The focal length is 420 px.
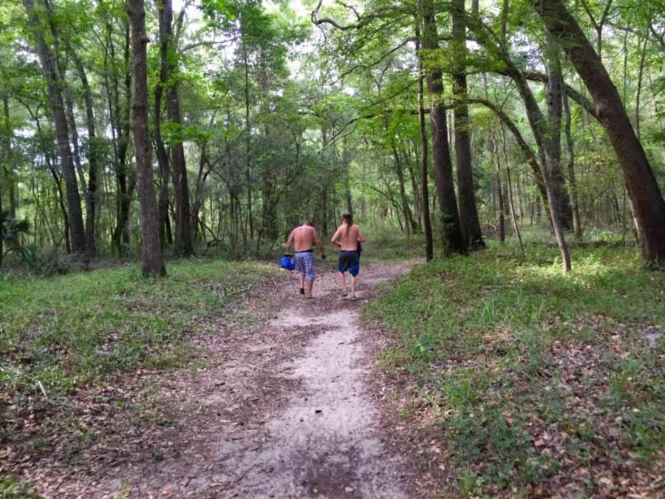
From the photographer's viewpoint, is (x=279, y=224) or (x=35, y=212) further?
(x=35, y=212)

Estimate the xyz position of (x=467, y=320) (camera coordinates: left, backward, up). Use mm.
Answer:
(-2144, -6750, -1128)

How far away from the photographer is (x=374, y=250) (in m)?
24.2

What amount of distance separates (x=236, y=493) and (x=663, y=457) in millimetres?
3174

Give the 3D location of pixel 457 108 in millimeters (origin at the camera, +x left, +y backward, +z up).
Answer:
(-3440, -11664, 3877)

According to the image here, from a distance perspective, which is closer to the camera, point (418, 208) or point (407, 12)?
point (407, 12)

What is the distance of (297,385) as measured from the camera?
557cm

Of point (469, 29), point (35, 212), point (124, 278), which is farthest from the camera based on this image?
point (35, 212)

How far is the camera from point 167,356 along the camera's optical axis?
636 cm

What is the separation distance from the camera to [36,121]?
77.1ft

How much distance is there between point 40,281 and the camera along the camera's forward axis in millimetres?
12281

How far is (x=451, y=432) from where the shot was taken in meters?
3.89

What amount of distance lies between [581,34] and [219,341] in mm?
9307

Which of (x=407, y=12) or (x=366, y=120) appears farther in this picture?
(x=366, y=120)

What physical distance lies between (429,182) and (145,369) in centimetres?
2675

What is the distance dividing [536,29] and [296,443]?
9.14m

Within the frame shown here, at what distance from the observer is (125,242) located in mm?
24000

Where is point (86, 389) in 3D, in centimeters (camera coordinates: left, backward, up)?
(296, -512, -168)

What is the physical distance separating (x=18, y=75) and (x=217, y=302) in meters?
15.0

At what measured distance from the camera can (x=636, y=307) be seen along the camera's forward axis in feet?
21.2

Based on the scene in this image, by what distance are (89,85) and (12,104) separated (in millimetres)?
6379

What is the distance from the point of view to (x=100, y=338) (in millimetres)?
6453

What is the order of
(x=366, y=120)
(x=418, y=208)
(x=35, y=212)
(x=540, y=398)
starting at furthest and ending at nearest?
(x=35, y=212) → (x=418, y=208) → (x=366, y=120) → (x=540, y=398)
